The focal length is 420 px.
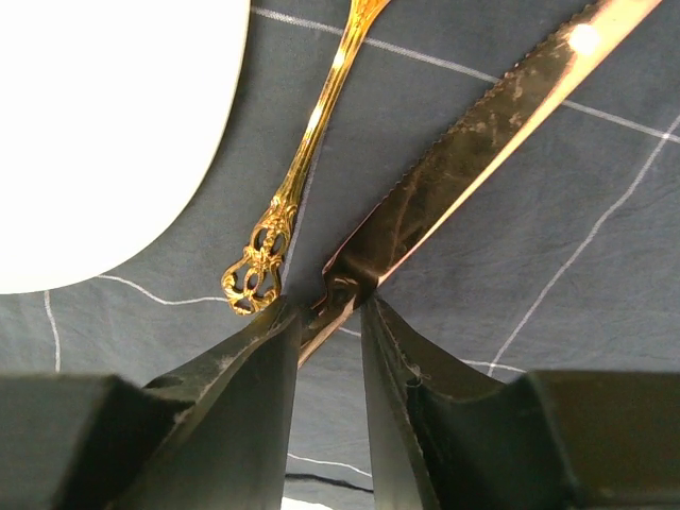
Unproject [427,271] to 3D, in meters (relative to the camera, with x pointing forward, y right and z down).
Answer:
(0.140, 0.030, 0.007)

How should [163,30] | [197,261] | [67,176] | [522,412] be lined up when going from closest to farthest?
[522,412] → [163,30] → [67,176] → [197,261]

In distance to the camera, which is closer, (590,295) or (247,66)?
(247,66)

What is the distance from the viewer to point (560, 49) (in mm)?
98

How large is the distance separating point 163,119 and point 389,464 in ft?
0.320

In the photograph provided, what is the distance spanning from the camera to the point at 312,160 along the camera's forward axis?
4.68 inches

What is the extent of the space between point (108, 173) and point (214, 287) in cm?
5.1

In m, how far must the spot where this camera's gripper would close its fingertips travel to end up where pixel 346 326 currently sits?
0.013

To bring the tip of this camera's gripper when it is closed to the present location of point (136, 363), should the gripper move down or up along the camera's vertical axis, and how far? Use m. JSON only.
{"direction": "down", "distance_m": 0.029}

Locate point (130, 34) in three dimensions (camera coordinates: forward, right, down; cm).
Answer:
(9.6, -4.8, -5.1)

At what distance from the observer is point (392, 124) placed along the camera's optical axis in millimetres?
112

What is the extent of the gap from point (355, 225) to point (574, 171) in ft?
0.212

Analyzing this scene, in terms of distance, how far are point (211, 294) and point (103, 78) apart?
0.077m

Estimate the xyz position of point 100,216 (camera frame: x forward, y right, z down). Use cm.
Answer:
(12.4, -7.1, -1.1)

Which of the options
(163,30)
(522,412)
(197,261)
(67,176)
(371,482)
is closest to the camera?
(522,412)

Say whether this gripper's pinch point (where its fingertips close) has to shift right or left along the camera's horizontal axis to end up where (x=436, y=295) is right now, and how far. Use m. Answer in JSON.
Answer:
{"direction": "right", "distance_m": 0.037}

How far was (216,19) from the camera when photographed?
0.301 ft

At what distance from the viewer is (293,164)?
119mm

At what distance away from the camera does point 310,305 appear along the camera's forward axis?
150 mm

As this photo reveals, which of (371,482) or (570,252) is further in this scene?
(371,482)

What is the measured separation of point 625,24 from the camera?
95mm

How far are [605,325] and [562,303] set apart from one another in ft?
0.069

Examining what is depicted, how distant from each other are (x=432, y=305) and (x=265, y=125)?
84 mm

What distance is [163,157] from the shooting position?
0.366 feet

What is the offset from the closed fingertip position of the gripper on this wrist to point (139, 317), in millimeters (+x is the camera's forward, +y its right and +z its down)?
(10, -73, 6)

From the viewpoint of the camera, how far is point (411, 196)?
12.2cm

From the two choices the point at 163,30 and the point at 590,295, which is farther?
the point at 590,295
